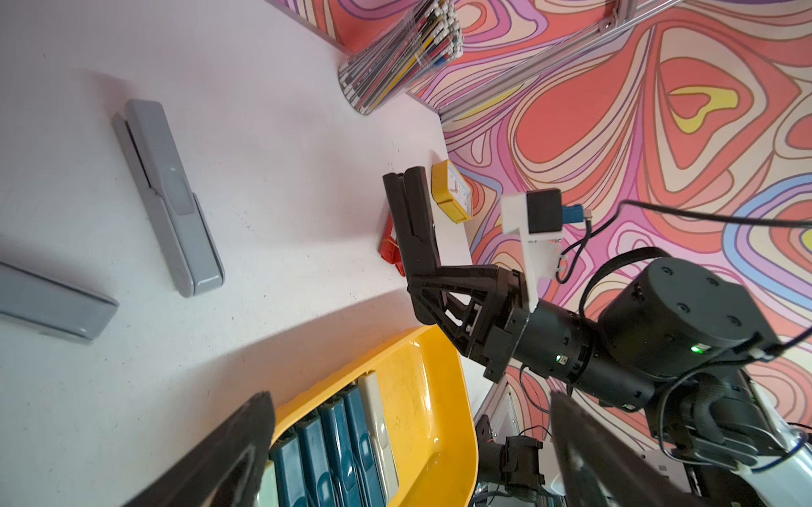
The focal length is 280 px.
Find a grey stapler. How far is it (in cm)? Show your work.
Pixel: (145, 136)
Edge pixels: (144, 205), (189, 187)
Apparent span = √((189 − 144)² + (205 − 187)²) = 48 px
Physical span ≈ 3.5 cm
Distance from the camera = focal length × physical span ÷ apparent span = 280 × 3.5 ÷ 48 = 20.4 cm
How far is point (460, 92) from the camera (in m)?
0.766
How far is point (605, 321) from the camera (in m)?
0.222
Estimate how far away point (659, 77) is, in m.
0.593
